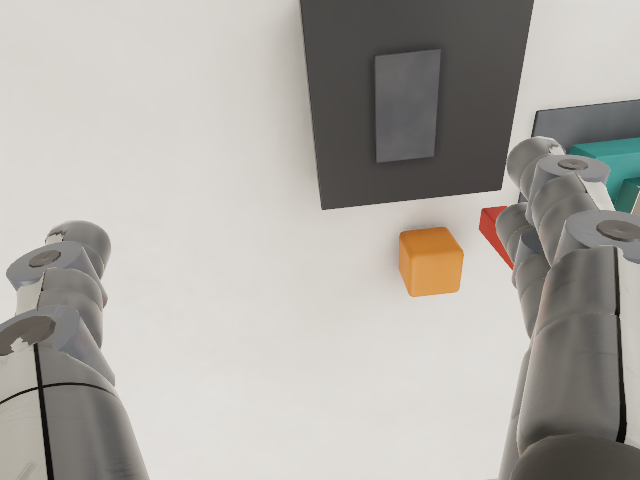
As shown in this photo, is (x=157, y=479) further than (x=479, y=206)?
Yes

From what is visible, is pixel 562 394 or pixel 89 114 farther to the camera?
pixel 89 114

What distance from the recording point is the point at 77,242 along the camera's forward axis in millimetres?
113

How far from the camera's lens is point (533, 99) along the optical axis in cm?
45.0

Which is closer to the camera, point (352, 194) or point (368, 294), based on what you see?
point (352, 194)

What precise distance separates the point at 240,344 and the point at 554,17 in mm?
605

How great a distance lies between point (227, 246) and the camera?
0.531 meters

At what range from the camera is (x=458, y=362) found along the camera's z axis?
68.9 centimetres

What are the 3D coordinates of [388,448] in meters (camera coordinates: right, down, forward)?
(0.148, 0.451, 0.824)

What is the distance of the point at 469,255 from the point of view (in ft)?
1.852

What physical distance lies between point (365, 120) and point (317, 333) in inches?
14.91

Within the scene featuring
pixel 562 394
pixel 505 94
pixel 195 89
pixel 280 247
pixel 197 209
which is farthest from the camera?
pixel 280 247

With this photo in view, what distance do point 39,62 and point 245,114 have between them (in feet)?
0.709

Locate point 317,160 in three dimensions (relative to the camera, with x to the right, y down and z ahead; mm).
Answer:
(-3, -81, 388)

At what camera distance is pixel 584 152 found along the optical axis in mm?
440

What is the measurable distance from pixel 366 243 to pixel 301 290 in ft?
0.409

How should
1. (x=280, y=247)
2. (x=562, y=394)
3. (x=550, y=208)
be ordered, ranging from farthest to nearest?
(x=280, y=247) > (x=550, y=208) > (x=562, y=394)

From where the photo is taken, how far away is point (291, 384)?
2.276 feet

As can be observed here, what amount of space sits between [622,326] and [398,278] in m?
0.535

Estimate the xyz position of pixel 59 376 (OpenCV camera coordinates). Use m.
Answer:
(-0.046, 0.024, 0.067)

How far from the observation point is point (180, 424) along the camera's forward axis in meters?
0.736

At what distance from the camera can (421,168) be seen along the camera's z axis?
15.72 inches

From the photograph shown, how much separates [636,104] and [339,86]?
0.376m
